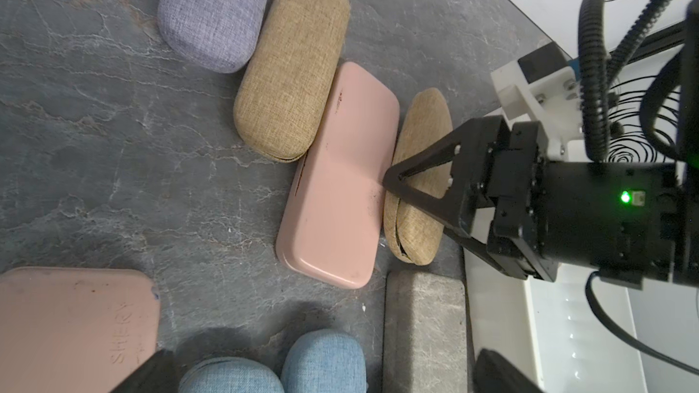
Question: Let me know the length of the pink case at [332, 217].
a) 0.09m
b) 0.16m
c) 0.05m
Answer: b

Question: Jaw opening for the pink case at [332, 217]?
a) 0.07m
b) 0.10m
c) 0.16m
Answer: a

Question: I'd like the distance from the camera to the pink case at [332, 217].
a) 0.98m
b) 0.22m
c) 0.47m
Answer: b

